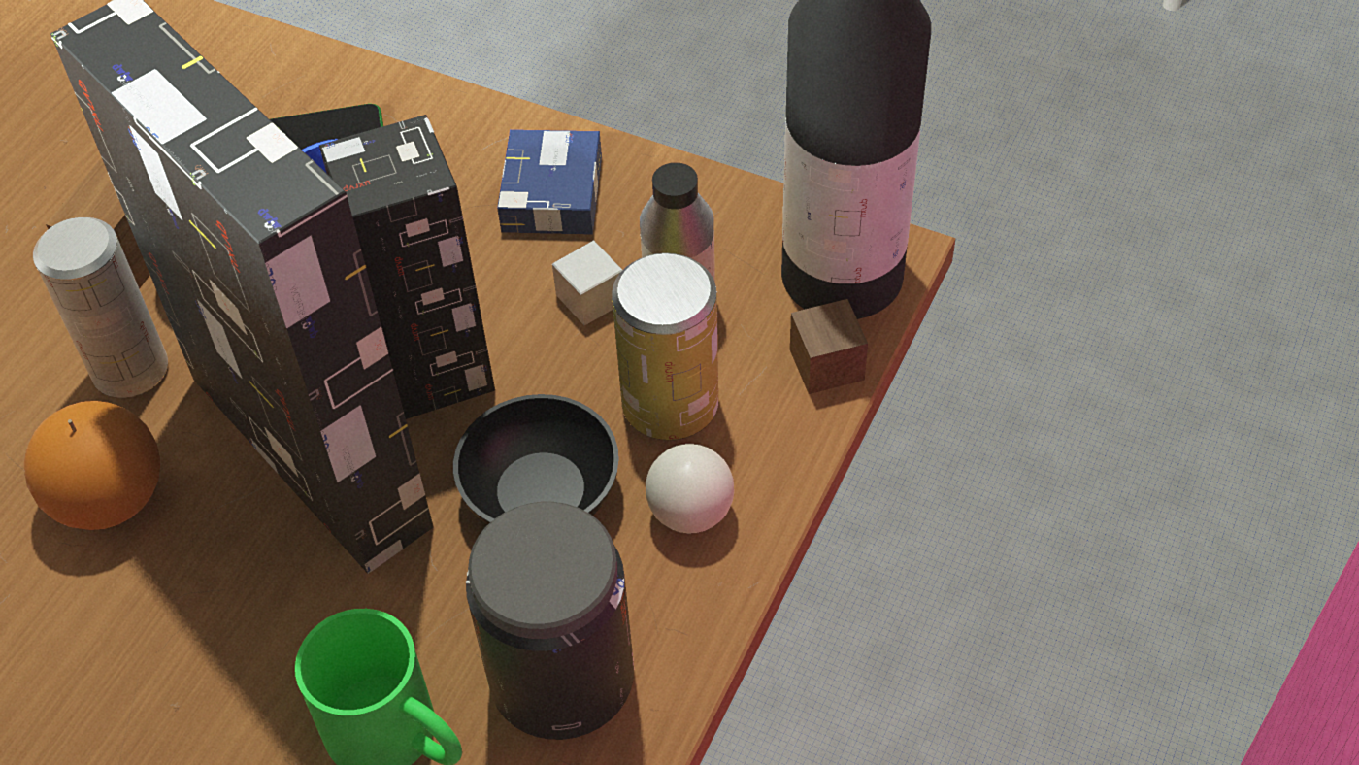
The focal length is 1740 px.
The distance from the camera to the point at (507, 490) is 114.5 cm.
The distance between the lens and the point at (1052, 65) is 266.5 cm.
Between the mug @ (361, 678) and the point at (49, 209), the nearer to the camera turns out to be the mug @ (361, 678).
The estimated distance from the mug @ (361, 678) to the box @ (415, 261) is 25.7 cm.
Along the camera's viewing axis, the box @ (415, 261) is 107.4 cm out.
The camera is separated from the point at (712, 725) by 105.3 cm.
